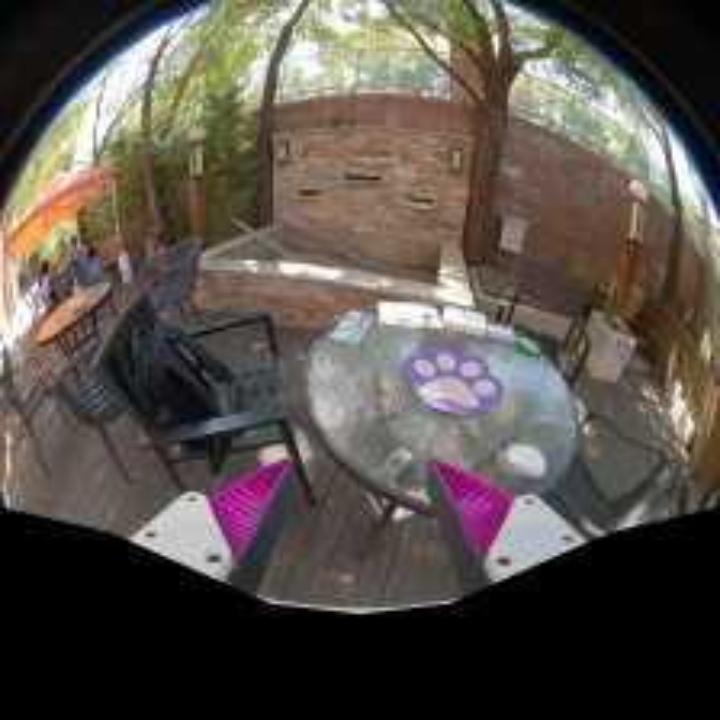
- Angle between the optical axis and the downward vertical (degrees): 53 degrees
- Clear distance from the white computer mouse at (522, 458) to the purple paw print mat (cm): 11.5 centimeters
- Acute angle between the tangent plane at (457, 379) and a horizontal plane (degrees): 0 degrees
